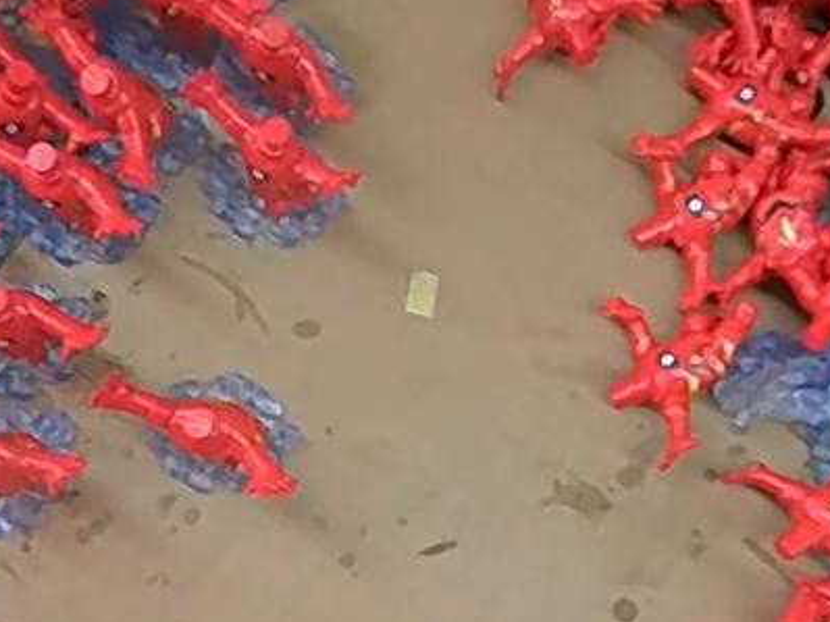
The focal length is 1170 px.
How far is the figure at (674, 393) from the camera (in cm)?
31.7
